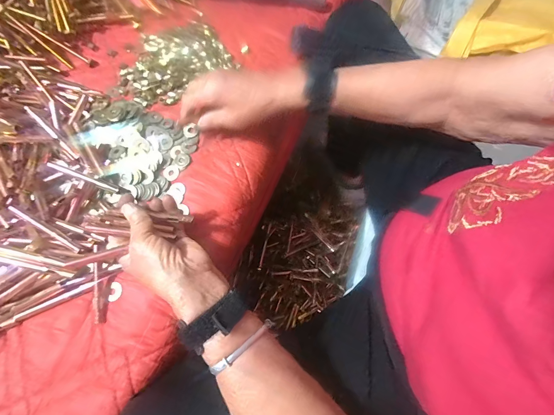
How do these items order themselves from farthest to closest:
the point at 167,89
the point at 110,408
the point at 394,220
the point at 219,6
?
the point at 219,6 → the point at 167,89 → the point at 394,220 → the point at 110,408

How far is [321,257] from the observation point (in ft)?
2.23

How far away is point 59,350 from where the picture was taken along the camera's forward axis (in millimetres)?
329

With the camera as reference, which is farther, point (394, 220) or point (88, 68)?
point (88, 68)

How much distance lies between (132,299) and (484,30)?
117.6 centimetres

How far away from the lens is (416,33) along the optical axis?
106.3 cm

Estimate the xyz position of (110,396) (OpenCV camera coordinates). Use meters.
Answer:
(-0.175, 0.200, 0.309)

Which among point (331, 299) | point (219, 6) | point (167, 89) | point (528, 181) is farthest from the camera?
point (331, 299)

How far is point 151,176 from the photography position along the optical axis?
1.300 feet

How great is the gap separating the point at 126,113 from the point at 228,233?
0.22 meters

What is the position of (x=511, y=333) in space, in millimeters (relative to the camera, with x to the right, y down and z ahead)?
(162, 87, 203)

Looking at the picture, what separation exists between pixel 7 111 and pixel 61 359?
0.31 meters

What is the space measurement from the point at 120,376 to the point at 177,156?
0.27 metres

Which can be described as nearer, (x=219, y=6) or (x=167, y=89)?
(x=167, y=89)

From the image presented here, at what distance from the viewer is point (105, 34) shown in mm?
492

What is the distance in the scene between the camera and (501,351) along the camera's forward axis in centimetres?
20.4

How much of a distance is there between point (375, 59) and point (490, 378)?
1.139ft

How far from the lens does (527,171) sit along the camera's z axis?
247 mm

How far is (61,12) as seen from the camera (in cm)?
45.3

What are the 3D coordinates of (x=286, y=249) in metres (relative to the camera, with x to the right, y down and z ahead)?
(0.023, 0.097, 0.680)

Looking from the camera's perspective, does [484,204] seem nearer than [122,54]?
Yes

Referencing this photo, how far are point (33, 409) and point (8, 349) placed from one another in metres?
0.07

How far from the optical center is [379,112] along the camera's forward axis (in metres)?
0.35
